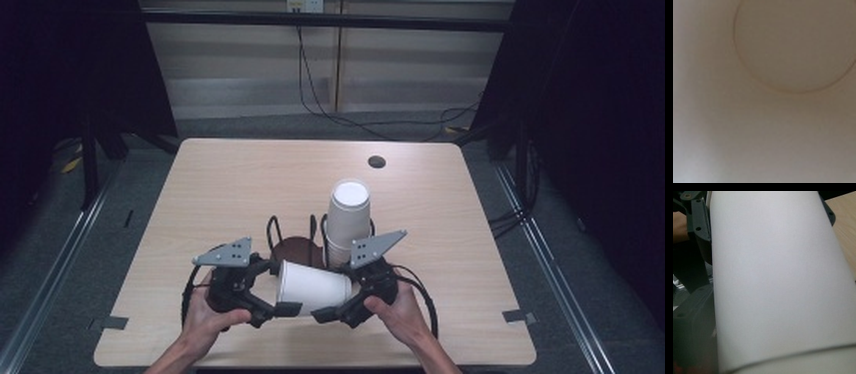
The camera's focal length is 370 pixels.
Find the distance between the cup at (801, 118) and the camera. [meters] 0.142 m
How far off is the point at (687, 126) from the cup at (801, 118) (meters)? 0.053 m
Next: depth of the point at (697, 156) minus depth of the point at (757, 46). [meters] -0.042 m
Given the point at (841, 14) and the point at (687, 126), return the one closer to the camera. The point at (687, 126)
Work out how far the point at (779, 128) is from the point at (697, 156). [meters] 0.041 m
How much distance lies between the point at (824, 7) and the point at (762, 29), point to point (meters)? 0.025 m
